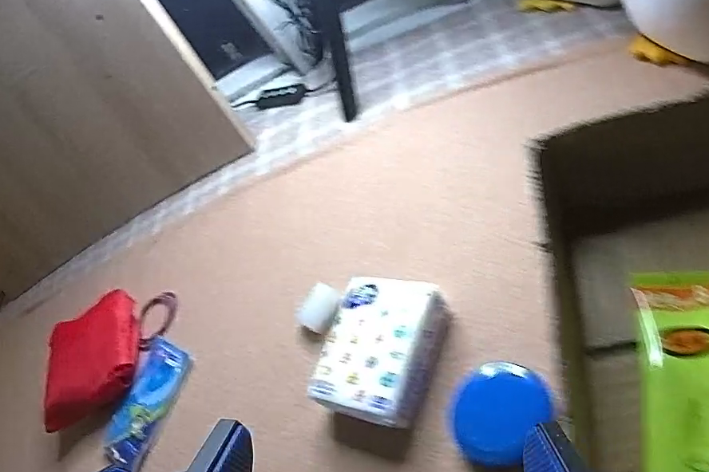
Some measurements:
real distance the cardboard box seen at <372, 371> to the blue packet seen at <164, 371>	8 inches
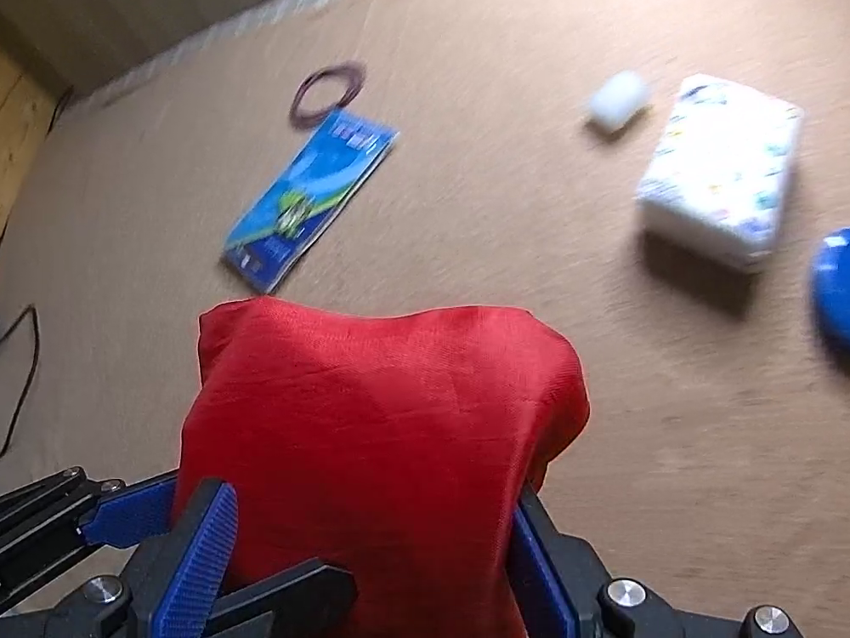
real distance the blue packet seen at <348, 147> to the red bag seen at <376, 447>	8 inches
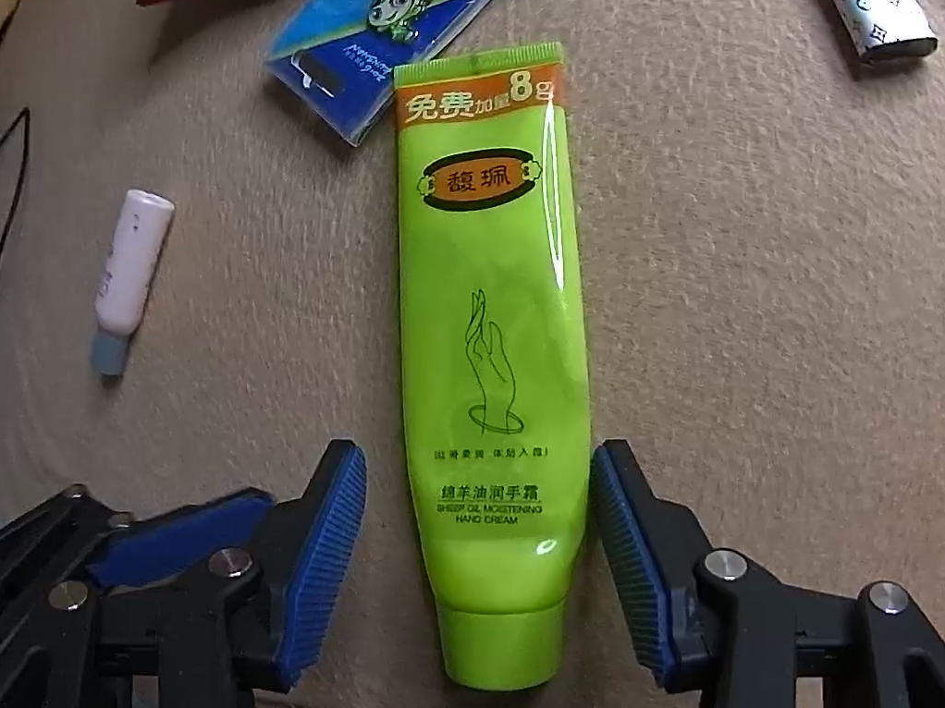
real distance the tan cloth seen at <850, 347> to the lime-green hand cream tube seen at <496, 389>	3 inches
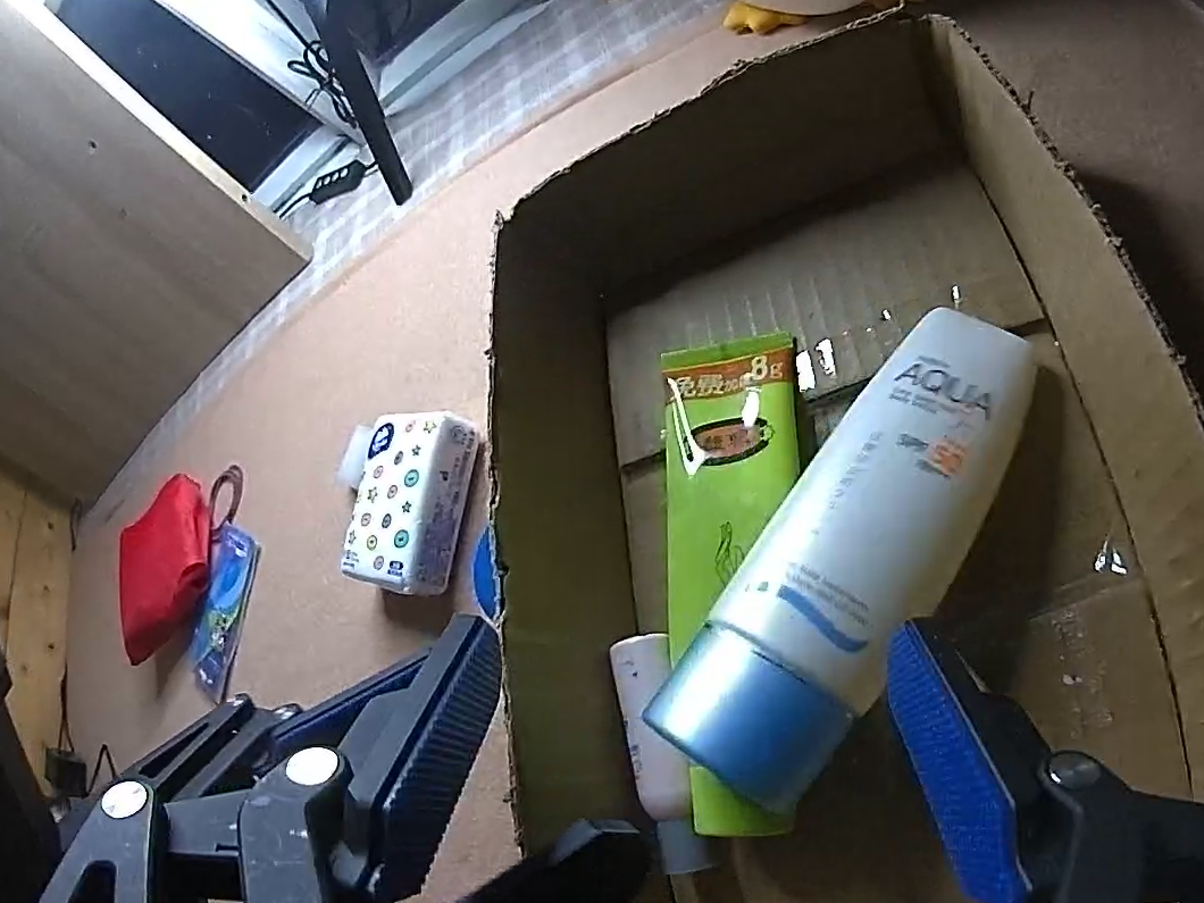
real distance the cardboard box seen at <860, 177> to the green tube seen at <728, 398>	4 inches
